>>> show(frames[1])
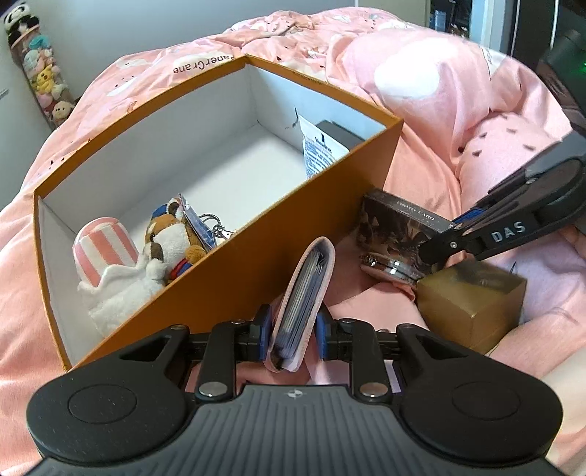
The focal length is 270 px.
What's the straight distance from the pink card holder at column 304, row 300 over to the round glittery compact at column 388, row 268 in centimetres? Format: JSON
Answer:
{"estimate_cm": 8.9}
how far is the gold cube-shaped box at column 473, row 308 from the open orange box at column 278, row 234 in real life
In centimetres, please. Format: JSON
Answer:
{"estimate_cm": 12.9}
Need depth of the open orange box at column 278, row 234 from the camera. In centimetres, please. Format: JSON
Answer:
{"estimate_cm": 16.9}
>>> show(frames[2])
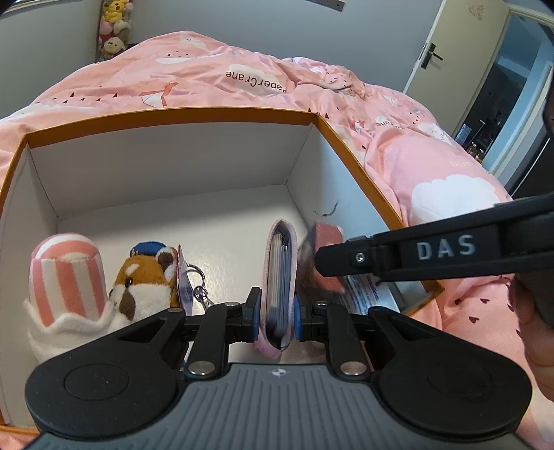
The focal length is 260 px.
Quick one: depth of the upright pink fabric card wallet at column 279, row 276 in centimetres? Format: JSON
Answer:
{"estimate_cm": 14.4}
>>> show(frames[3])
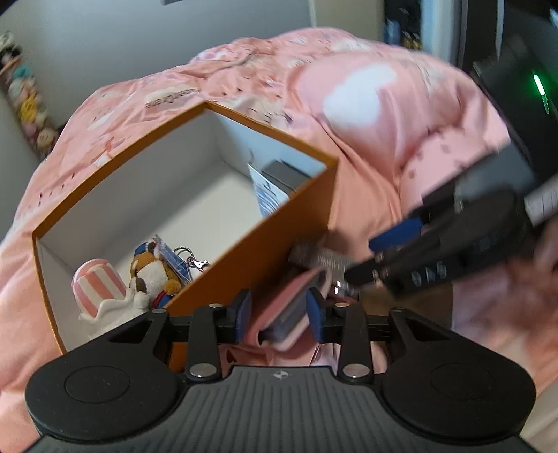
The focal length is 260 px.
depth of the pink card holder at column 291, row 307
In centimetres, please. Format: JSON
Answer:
{"estimate_cm": 19.6}
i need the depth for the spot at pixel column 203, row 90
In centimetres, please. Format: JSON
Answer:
{"estimate_cm": 62.1}
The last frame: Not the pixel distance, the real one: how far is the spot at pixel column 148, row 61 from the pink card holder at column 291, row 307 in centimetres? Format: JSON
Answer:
{"estimate_cm": 220.8}
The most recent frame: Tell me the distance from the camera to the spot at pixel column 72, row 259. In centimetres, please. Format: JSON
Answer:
{"estimate_cm": 27.6}
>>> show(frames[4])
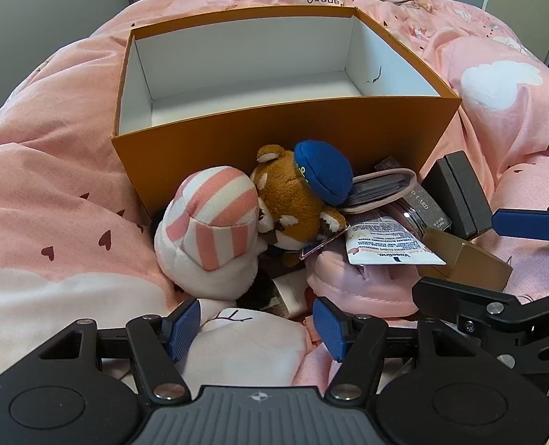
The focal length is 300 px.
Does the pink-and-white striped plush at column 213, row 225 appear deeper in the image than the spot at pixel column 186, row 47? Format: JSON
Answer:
{"estimate": false}
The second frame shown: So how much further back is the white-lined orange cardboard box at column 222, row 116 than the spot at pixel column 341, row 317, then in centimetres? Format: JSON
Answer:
{"estimate_cm": 12.5}
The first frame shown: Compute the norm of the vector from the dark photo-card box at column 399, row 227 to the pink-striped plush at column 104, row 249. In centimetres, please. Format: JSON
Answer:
{"estimate_cm": 21.8}
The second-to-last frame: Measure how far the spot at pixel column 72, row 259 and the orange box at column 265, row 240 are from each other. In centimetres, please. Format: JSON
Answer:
{"estimate_cm": 28.7}
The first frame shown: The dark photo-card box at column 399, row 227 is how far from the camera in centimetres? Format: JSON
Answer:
{"estimate_cm": 19.4}
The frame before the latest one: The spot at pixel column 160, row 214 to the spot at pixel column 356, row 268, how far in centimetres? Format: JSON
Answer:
{"estimate_cm": 29.6}
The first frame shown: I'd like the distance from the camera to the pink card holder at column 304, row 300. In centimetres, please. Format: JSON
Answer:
{"estimate_cm": 14.2}
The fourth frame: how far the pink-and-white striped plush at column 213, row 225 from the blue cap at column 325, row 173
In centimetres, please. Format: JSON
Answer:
{"estimate_cm": 7.4}
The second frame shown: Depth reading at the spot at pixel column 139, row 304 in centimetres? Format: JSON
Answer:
{"estimate_cm": 14.7}
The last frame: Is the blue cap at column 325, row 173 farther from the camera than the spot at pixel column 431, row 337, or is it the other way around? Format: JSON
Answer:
{"estimate": "blue cap at column 325, row 173"}
